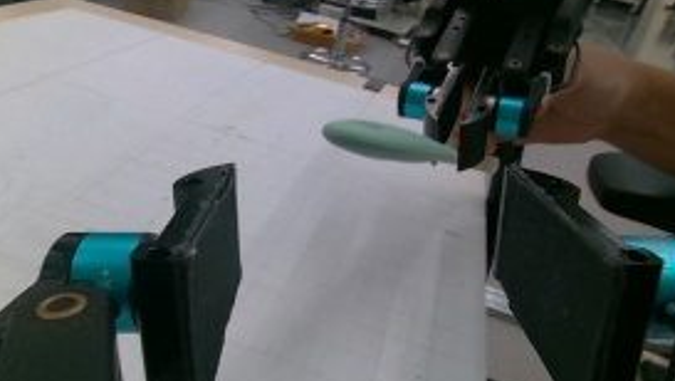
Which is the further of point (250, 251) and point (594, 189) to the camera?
point (594, 189)

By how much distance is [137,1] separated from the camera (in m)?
2.866

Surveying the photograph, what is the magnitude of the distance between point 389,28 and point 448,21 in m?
3.480

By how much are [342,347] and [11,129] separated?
0.272 m

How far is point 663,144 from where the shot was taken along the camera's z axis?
0.334 m

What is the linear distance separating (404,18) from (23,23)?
3778 millimetres

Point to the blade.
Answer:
(389, 142)

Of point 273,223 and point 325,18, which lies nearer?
point 273,223

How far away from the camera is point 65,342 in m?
0.059

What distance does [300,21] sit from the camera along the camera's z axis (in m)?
3.027

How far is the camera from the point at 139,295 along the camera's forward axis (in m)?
0.072

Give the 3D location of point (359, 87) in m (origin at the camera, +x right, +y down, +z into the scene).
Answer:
(0.024, -0.114, 0.594)

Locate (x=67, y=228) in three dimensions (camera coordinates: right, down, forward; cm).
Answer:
(-14.5, 2.1, 28.3)

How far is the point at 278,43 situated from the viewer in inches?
114.06

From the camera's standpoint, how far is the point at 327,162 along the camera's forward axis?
0.415 m

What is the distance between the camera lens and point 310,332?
0.258 meters

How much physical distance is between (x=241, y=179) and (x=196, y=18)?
2.949 metres

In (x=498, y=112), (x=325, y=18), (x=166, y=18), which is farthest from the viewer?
(x=325, y=18)
